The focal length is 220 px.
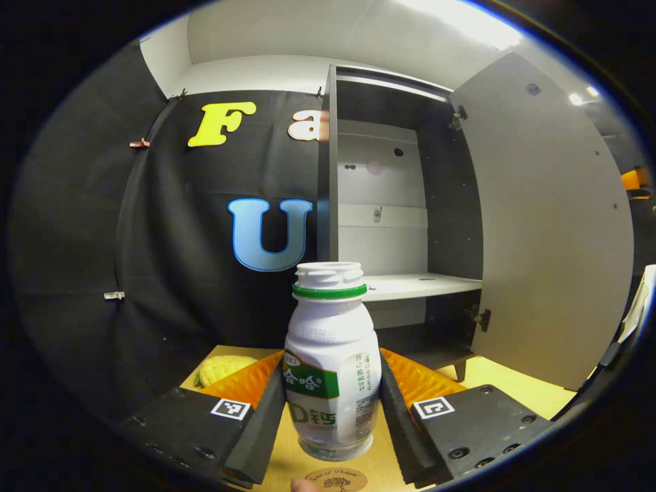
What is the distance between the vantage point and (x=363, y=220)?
63.0cm

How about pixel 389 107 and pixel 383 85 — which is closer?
pixel 383 85

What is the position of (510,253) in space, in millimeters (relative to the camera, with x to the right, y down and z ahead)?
(354, 15, 316)

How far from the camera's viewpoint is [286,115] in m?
0.805

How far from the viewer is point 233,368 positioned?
0.377 m

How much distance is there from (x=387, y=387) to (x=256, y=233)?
736mm

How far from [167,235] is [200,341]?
0.487 metres

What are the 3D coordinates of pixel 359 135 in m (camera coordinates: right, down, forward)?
(0.105, -0.431, 0.657)

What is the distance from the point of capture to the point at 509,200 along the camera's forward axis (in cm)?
30.9

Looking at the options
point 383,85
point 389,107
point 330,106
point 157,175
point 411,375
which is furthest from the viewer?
point 157,175

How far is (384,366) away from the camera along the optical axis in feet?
0.351

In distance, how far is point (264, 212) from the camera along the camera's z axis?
2.488 ft

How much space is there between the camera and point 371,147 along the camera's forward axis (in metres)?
0.659

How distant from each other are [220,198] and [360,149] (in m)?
0.537

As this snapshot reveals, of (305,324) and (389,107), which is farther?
(389,107)

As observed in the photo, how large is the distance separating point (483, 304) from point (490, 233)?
17.9 cm

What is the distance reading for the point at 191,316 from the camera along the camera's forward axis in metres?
0.685

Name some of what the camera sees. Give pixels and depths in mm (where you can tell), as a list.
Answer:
- round brown coaster (336,480)
- cabinet (390,225): 641 mm
- white bottle (332,355): 87 mm
